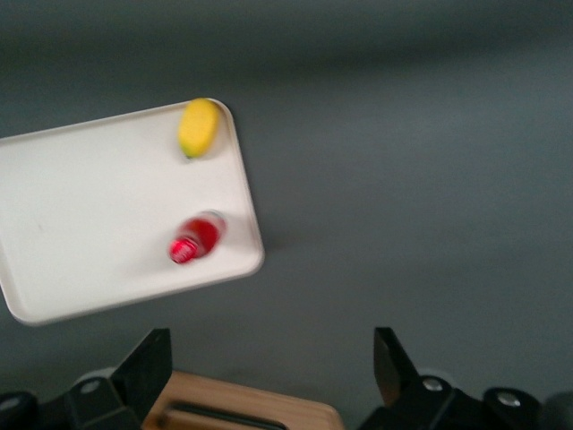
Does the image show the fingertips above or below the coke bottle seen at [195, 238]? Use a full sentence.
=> In the image, the fingertips are below the coke bottle seen at [195, 238].
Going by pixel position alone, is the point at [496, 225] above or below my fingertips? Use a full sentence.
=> In the picture, the point at [496, 225] is above the fingertips.
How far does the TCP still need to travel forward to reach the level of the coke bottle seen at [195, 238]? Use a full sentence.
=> Measured along the approach axis, the fingertips are short of the coke bottle seen at [195, 238] by 10.0 in.
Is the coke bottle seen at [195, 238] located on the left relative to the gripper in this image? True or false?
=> True
